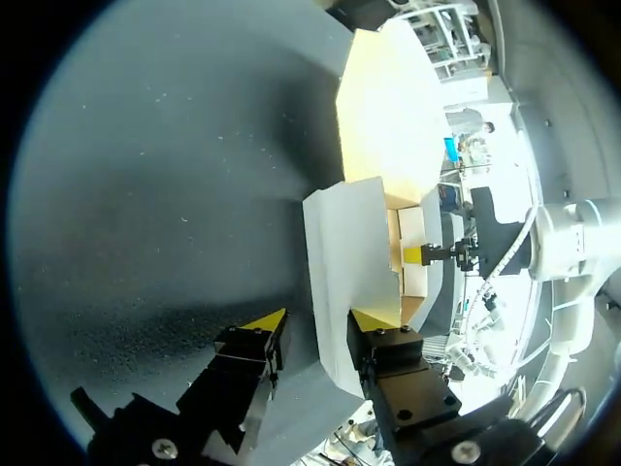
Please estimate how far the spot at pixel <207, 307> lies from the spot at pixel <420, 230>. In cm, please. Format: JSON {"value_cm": 28.3}
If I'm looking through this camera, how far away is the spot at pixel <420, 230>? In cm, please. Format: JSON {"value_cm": 27.7}
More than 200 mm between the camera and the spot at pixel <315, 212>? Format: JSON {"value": false}
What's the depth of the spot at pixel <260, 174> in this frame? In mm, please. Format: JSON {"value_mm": 130}
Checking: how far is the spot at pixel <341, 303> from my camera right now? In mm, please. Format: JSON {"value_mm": 118}
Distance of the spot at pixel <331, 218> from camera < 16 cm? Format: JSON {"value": true}
